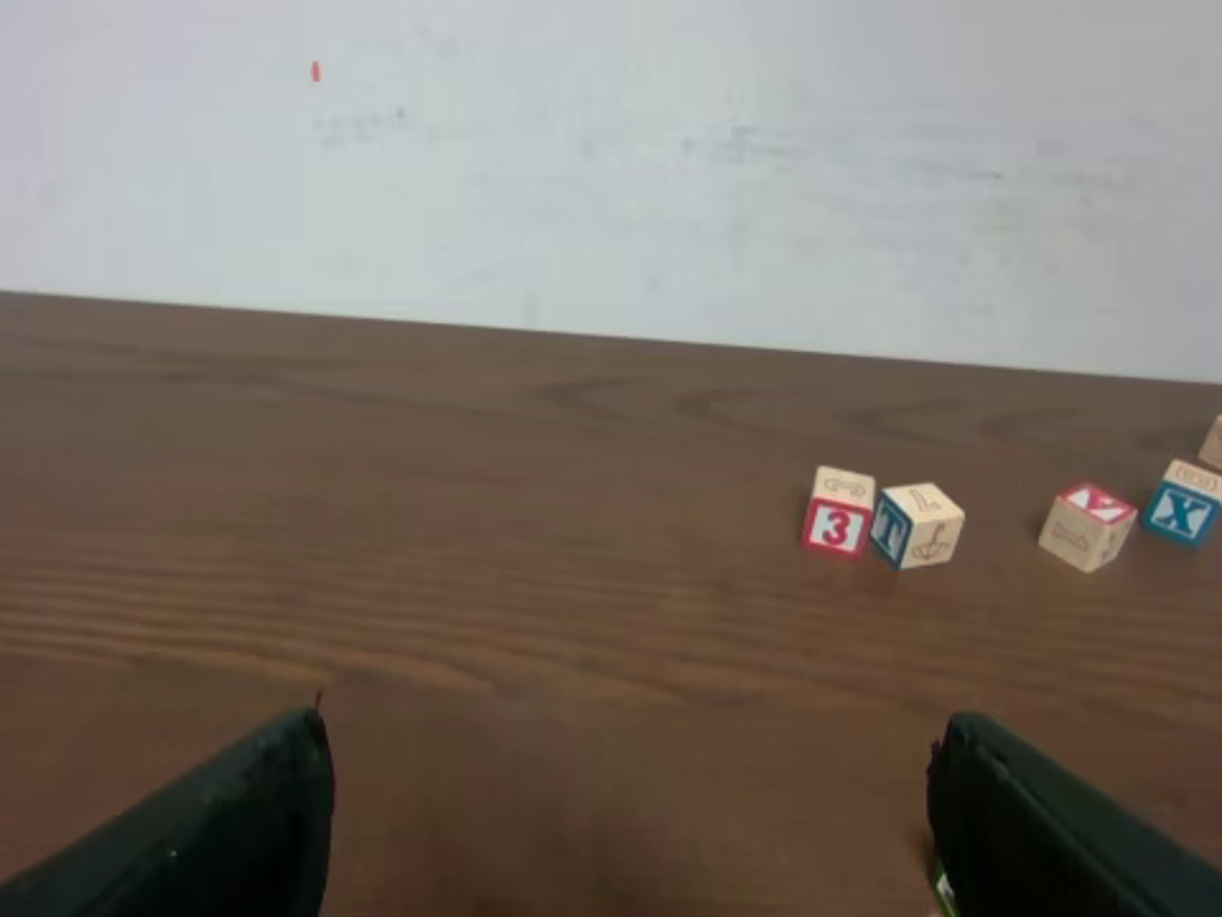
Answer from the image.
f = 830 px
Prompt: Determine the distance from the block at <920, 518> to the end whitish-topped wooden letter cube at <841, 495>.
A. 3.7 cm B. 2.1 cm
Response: A

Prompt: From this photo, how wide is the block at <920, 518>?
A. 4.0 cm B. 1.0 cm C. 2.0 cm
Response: A

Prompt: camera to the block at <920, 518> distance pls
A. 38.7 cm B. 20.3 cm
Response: A

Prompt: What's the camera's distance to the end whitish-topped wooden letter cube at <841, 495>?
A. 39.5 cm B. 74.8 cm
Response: A

